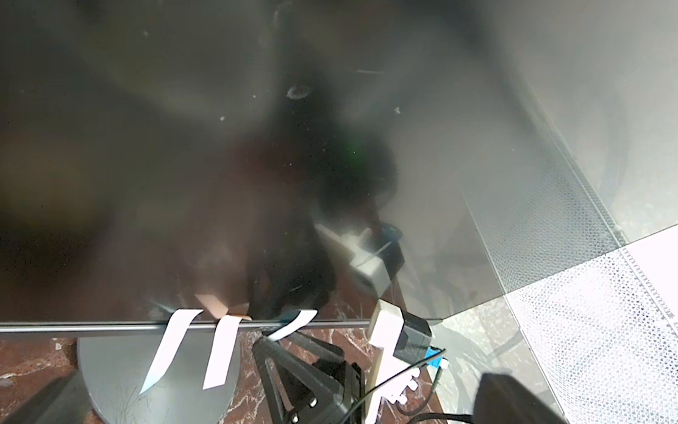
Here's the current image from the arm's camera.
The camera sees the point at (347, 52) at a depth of 0.118 m.
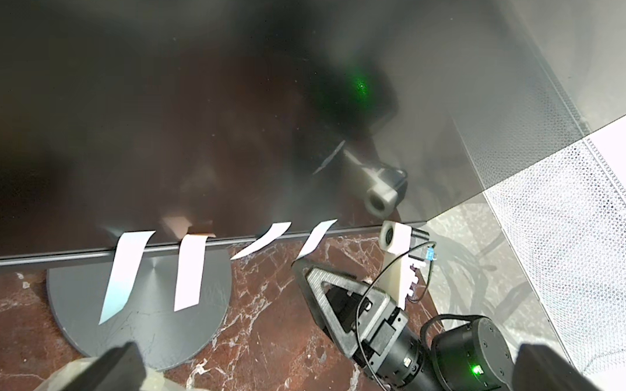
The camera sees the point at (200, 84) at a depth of 0.148 m.
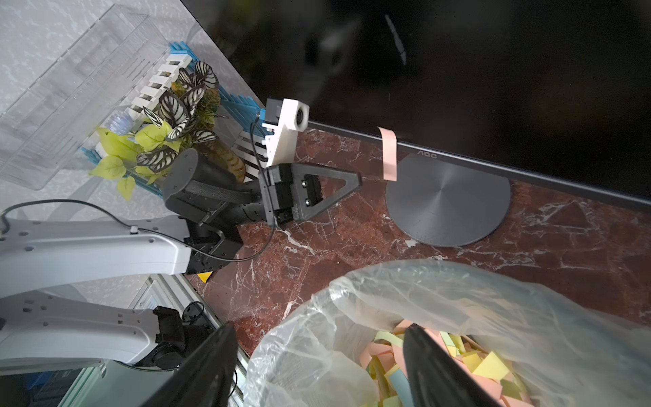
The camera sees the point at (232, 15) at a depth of 0.264 m.
